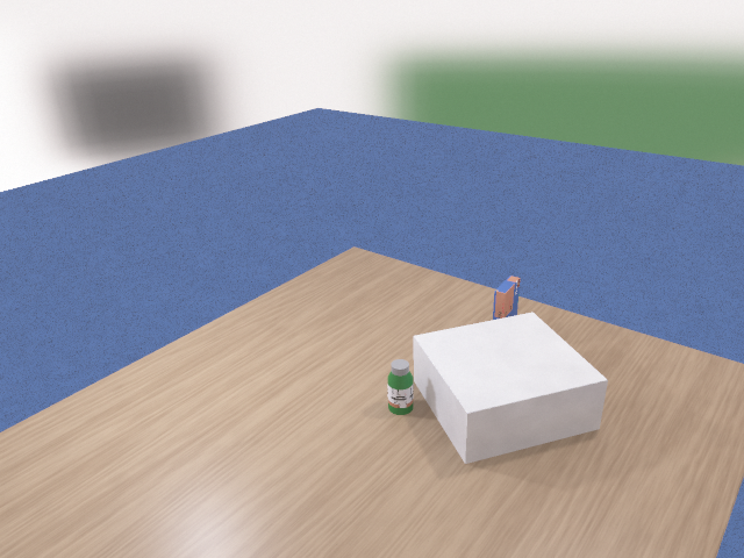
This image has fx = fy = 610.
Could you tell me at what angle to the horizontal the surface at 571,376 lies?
0°
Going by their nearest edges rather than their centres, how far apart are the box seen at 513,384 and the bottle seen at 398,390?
0.025 metres
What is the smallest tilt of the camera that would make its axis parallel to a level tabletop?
27°
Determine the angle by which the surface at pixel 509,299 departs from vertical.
0°
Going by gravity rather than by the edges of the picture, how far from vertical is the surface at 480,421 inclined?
0°
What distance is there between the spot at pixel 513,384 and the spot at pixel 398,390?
0.191 metres
